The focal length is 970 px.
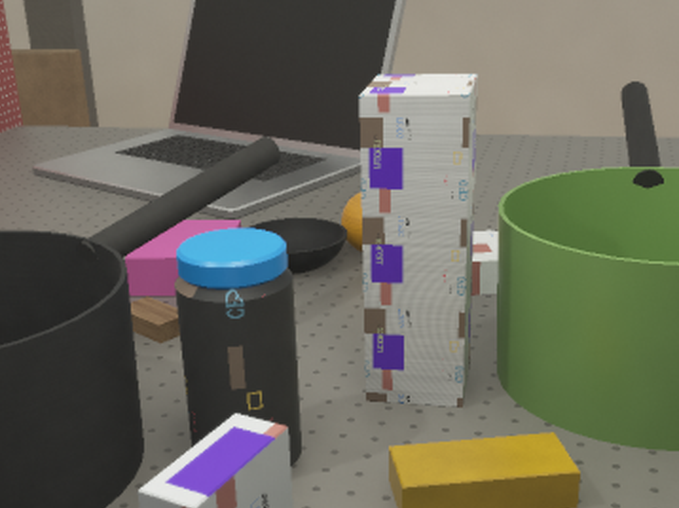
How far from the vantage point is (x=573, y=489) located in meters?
0.503

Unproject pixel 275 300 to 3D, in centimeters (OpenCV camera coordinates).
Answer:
(-3.3, 2.4, 50.4)

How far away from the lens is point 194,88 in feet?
4.430

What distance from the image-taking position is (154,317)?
72.8cm

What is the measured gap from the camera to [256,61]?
128.5 centimetres

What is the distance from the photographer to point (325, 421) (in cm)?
60.2

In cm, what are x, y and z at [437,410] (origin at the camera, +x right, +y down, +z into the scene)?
(6.2, 9.9, 61.2)

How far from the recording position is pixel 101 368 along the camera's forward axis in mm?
499

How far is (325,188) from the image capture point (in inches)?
43.32

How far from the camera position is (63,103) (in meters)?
2.359

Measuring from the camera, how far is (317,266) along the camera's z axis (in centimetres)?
83.7

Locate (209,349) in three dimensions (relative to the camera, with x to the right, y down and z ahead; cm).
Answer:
(-6.8, 5.0, 50.5)
